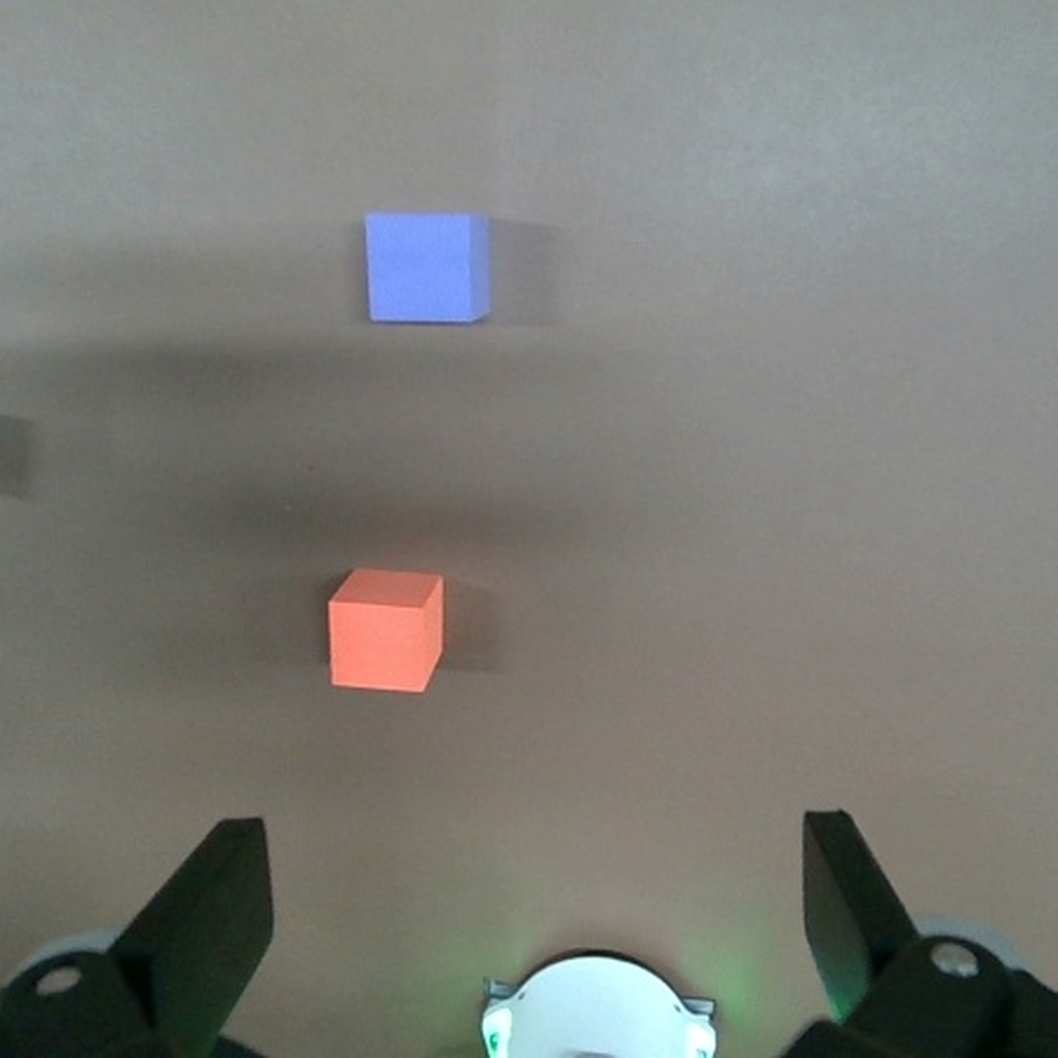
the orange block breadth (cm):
7.3
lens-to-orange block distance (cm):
58.2
